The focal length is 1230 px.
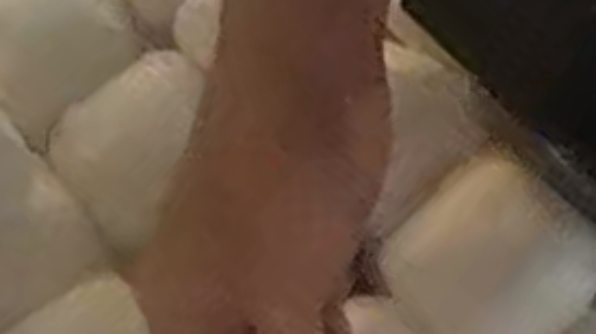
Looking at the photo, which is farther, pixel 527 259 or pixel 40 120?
pixel 40 120

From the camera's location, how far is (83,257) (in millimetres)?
534

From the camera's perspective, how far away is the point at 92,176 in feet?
1.764

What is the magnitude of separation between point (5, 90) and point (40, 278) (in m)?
0.088

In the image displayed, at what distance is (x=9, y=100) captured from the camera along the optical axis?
1.826 ft

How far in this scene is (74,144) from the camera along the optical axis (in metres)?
0.558

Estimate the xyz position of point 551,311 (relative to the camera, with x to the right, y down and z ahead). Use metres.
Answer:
(0.107, 0.061, 0.517)

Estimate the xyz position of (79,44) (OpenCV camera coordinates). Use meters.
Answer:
(-0.100, -0.056, 0.569)

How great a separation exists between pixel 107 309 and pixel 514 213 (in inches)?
6.91

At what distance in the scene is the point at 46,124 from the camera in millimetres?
565

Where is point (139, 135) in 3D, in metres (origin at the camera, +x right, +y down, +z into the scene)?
(-0.069, -0.014, 0.547)

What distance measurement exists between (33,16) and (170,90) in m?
0.071

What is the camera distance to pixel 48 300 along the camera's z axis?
529 millimetres

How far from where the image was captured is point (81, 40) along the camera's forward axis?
56.9 cm

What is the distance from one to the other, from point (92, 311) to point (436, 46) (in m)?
0.184

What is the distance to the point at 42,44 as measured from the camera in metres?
0.565

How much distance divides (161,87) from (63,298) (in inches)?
4.09

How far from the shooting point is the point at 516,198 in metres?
0.516

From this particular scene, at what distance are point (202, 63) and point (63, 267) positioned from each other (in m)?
0.113
